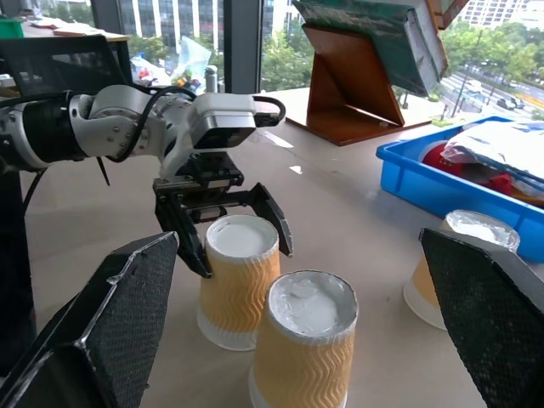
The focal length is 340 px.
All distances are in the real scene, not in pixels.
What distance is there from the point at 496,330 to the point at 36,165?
14.53 inches

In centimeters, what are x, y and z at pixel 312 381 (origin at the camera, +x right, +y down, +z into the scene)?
(2.5, 10.1, 19.1)

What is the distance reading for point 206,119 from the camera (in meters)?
0.245

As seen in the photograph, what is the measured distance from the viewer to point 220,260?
9.16 inches

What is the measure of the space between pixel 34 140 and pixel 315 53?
56.2 cm

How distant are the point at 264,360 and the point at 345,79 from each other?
635 mm

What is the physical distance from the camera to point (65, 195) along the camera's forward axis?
430 millimetres

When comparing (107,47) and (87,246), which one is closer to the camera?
(87,246)

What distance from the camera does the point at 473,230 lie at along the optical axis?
269 millimetres

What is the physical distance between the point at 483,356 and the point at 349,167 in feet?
1.618

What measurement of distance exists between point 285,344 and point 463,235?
132mm

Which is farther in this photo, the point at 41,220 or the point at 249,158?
the point at 249,158

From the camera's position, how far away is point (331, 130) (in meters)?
0.668

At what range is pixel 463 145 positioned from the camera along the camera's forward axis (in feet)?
1.387

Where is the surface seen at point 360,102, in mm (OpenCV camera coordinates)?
(206, -231, 747)

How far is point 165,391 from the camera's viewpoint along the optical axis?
23.3 centimetres

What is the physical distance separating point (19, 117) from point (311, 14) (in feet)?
1.635

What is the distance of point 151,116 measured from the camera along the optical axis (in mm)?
309

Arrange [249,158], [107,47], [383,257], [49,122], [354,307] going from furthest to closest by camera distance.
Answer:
[107,47]
[249,158]
[383,257]
[49,122]
[354,307]

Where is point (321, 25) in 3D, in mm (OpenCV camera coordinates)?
(97, -328, 605)

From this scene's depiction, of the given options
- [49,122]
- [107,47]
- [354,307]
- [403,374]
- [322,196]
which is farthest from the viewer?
[107,47]

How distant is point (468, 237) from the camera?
0.085 meters

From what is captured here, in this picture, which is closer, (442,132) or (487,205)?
(487,205)
